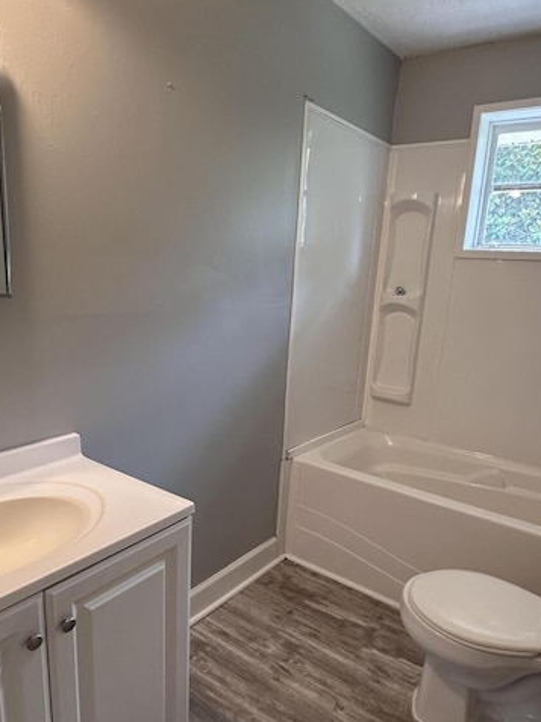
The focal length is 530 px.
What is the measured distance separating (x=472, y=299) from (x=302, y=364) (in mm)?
986

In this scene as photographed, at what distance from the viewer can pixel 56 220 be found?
1460 mm

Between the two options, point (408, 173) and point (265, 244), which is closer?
point (265, 244)

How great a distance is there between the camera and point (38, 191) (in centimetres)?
141

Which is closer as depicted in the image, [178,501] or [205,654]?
[178,501]

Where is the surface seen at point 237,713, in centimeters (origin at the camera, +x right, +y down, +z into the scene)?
(-11, 115, 166)

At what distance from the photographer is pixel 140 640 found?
3.95 feet

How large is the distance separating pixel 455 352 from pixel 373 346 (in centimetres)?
47

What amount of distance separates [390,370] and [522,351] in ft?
2.33

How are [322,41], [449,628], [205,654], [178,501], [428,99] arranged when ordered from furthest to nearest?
[428,99] > [322,41] > [205,654] > [449,628] > [178,501]

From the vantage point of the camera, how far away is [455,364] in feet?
9.38

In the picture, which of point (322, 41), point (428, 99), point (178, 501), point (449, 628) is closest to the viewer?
point (178, 501)

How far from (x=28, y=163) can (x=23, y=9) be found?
35 centimetres

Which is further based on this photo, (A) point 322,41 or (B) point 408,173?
(B) point 408,173

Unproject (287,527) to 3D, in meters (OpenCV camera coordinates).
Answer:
(0.08, 0.84, 2.60)

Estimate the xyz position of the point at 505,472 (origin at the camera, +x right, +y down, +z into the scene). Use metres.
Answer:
(1.20, 0.58, 2.68)

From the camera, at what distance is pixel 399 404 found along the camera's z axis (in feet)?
10.0

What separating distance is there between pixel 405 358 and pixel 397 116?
131 cm

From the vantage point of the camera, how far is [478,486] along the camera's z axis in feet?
8.59

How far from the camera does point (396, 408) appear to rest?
3.08m

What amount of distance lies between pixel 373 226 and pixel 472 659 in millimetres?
2143

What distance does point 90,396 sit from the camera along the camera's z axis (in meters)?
1.62

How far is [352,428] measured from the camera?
3056 mm
